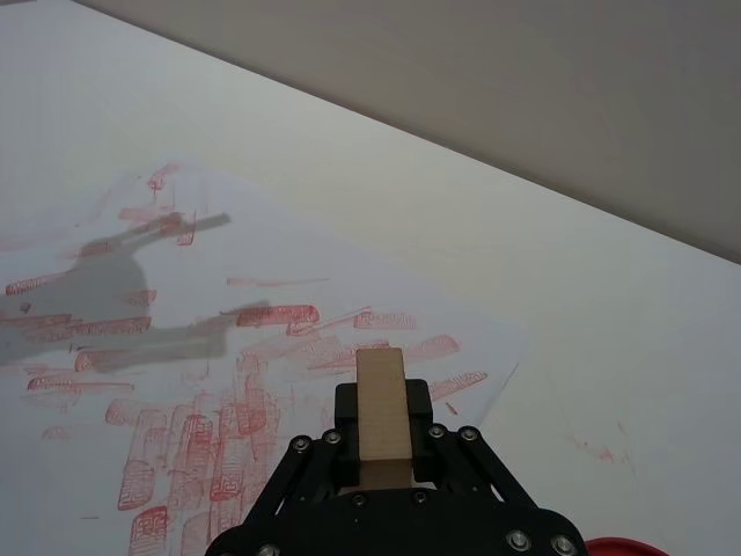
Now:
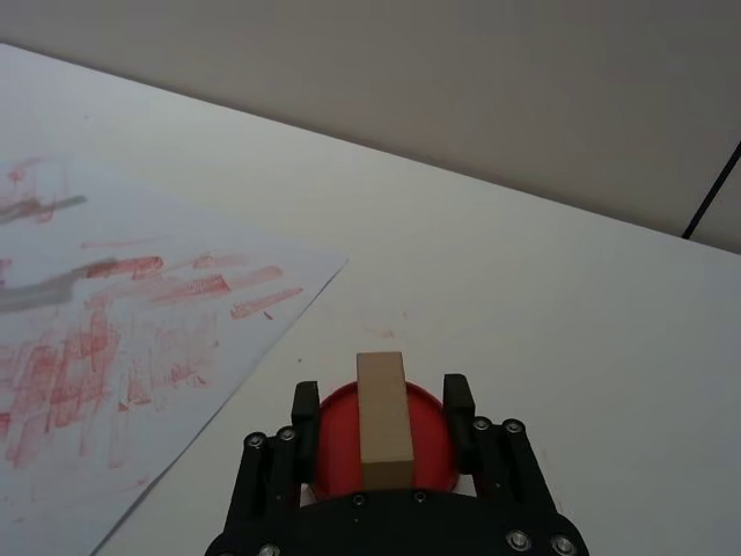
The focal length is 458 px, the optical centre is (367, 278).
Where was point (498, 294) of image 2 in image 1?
[733, 414]
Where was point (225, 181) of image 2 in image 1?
[377, 212]
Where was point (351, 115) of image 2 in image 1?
[520, 144]
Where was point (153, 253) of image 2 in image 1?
[306, 300]
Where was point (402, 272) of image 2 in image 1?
[602, 364]
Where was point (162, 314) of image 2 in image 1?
[325, 388]
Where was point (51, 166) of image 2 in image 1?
[190, 174]
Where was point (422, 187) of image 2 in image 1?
[607, 244]
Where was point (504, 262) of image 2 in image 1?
[731, 366]
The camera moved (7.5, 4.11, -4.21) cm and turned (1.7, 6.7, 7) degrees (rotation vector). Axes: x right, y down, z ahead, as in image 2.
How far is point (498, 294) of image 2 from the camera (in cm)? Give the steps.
Same point in image 1: (733, 414)
Lens distortion: small
Without the rotation = (733, 414) rotated by (-1.7, -6.7, -7) degrees = (668, 378)
Shift in x = 668 − 498 = 170 px
Pixels from centre = 668 − 367 = 301 px
Depth = (focal length × move right − pixels from centre × move ahead) / shift = (458 × 7.5 − 301 × (-4.21)) / 170 = (3435 − (-1267.21)) / 170 = 4702.21 / 170 = 27.7 cm
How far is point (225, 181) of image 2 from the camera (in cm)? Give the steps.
Same point in image 1: (377, 212)
Lens distortion: small
Without the rotation = (377, 212) rotated by (-1.7, -6.7, -7) degrees = (316, 228)
Shift in x = 316 − 225 = 91 px
Pixels from centre = 316 − 367 = -51 px
Depth = (focal length × move right − pixels from centre × move ahead) / shift = (458 × 7.5 − (-51) × (-4.21)) / 91 = (3435 − 214.71) / 91 = 3220.29 / 91 = 35.4 cm
